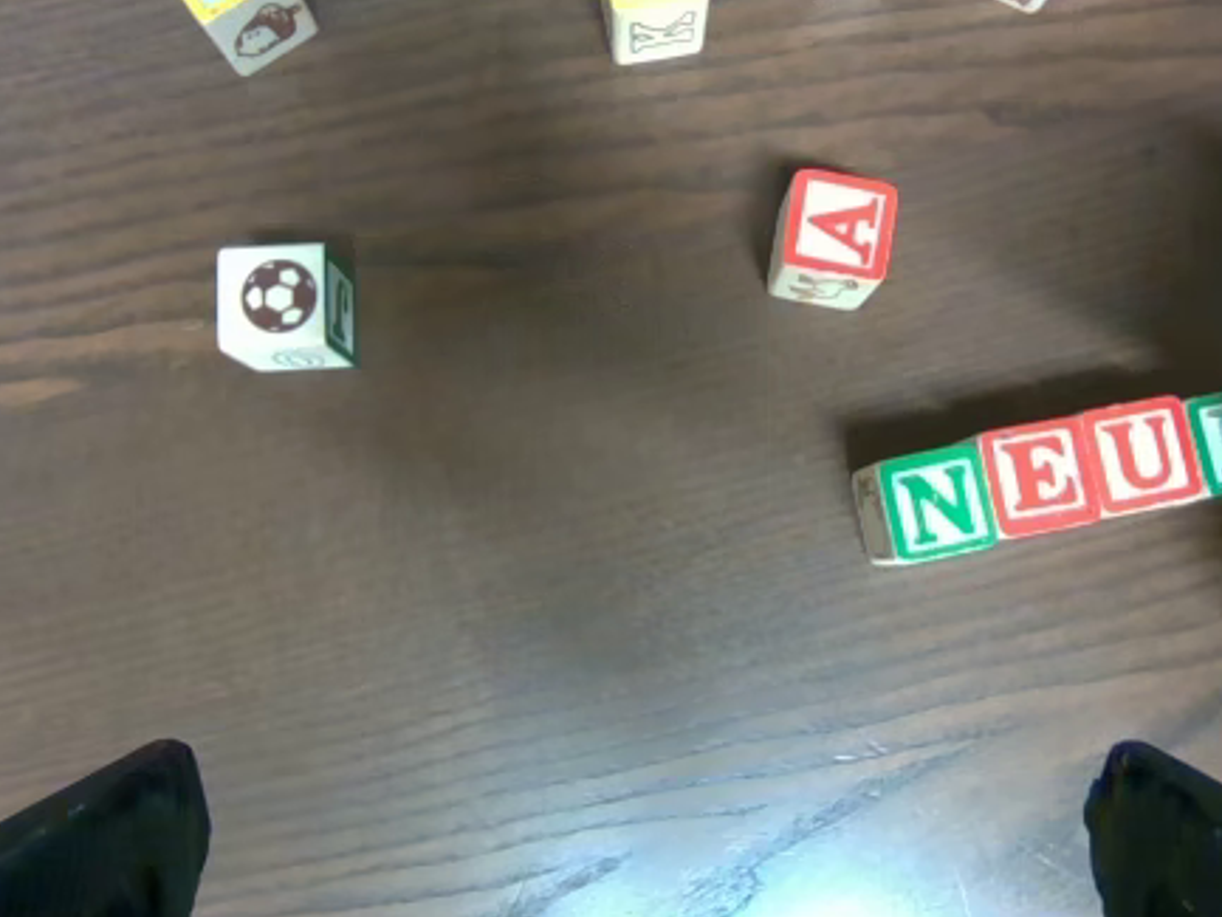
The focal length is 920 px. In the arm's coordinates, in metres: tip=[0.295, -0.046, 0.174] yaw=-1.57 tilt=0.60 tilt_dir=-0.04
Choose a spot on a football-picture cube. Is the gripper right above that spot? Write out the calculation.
Football-picture cube: pixel (280, 306)
Spot straight below the gripper: (620, 676)
Offset right in the picture ≈ -0.095 m
Offset up in the picture ≈ 0.102 m
Picture right, in the arm's axes = (cos(yaw), sin(yaw)) = (cos(-1.57), sin(-1.57)) = (0.001, -1.000)
Picture up, in the arm's axes = (-sin(yaw), cos(yaw)) = (1.000, 0.001)
Move = offset right × picture right + offset up × picture up = -0.095 × (0.001, -1.000) + 0.102 × (1.000, 0.001) = (0.102, 0.095) m
Target = tip + move = (0.295, -0.046) + (0.102, 0.095) = (0.397, 0.049) m
Length of the move = √(0.102² + 0.095²) = 0.139 m
Lined up (within 0.02 m)? 0.139 ≥ 0.02, so no
